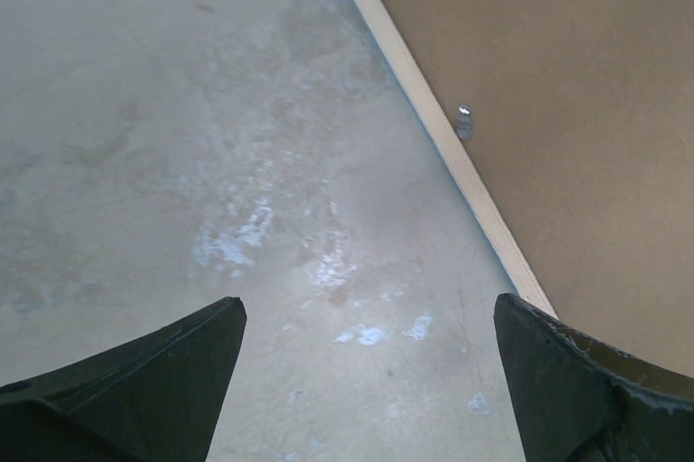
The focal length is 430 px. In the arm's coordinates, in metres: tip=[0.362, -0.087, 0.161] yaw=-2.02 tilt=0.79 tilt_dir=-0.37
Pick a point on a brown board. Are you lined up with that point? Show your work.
Brown board: at (629, 86)
Going straight down, the gripper lands at: (394, 256)
Error right in the image: about 0.152 m
Error up in the image: about 0.113 m
Image right, in the arm's axes = (cos(yaw), sin(yaw)) = (cos(-2.02), sin(-2.02)) = (-0.434, -0.901)
Image up, in the arm's axes = (-sin(yaw), cos(yaw)) = (0.901, -0.434)
Move = error right * image right + error up * image up = 0.152 * (-0.434, -0.901) + 0.113 * (0.901, -0.434) = (0.036, -0.186) m
New position = tip + move = (0.362, -0.087) + (0.036, -0.186) = (0.398, -0.273) m
Length of the move = sqrt(0.036^2 + (-0.186)^2) = 0.189 m
Lined up (within 0.02 m)? 0.189 >= 0.02, so no
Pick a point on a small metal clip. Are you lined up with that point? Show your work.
Small metal clip: at (465, 120)
Going straight down, the gripper lands at: (394, 256)
Error right in the image: about 0.046 m
Error up in the image: about 0.090 m
Image right, in the arm's axes = (cos(yaw), sin(yaw)) = (cos(-2.02), sin(-2.02)) = (-0.434, -0.901)
Image up, in the arm's axes = (-sin(yaw), cos(yaw)) = (0.901, -0.434)
Move = error right * image right + error up * image up = 0.046 * (-0.434, -0.901) + 0.090 * (0.901, -0.434) = (0.061, -0.081) m
New position = tip + move = (0.362, -0.087) + (0.061, -0.081) = (0.423, -0.168) m
Length of the move = sqrt(0.061^2 + (-0.081)^2) = 0.101 m
Lined up (within 0.02 m)? 0.101 >= 0.02, so no
